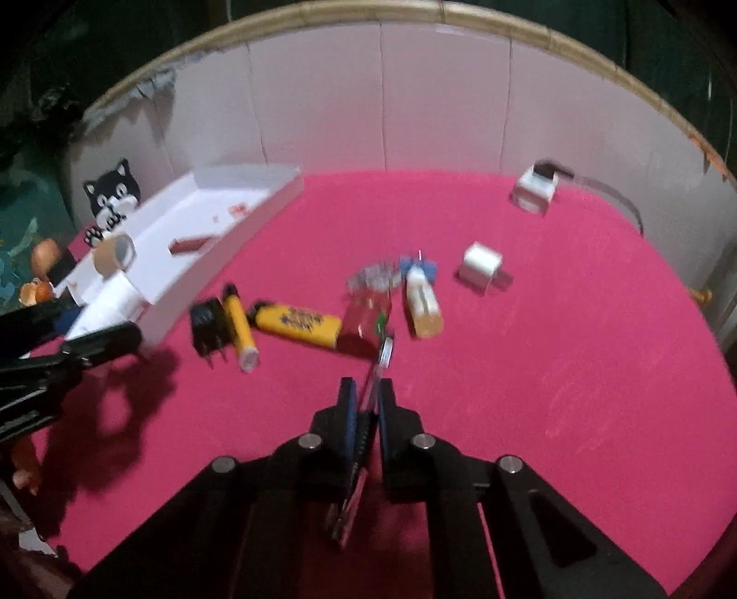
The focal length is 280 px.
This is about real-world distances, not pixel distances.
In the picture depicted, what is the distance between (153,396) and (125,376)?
1.99 inches

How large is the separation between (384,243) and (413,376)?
14.7 centimetres

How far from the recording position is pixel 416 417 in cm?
9.5

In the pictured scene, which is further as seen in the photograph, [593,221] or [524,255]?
[593,221]

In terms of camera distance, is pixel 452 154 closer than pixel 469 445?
No

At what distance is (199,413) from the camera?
6.56 inches

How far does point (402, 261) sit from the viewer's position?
23.5 cm

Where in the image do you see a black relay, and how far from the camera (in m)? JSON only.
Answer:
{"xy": [210, 325], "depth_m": 0.193}

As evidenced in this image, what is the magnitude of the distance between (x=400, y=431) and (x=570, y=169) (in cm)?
54.7

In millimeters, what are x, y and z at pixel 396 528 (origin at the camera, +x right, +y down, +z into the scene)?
(16, 116, 118)

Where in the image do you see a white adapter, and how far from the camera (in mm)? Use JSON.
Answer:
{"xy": [534, 189], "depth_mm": 306}

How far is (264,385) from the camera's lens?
18.1cm

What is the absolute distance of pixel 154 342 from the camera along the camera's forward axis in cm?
19.6

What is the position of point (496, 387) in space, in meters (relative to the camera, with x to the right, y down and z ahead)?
(0.086, 0.050, 0.169)

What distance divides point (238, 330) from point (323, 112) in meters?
0.349

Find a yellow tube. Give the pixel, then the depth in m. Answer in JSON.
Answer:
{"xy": [240, 330], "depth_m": 0.189}

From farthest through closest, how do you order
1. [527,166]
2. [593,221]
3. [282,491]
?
[527,166] → [593,221] → [282,491]

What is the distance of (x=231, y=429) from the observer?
159 mm

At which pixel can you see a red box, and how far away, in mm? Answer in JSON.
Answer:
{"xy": [365, 314], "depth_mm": 184}

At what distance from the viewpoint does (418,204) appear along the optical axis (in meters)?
0.331

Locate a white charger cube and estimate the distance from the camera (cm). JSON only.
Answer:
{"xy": [482, 267], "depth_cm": 21.3}

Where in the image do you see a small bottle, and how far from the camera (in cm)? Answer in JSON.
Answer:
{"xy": [422, 303], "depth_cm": 19.5}

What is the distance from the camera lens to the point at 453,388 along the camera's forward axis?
0.172 m
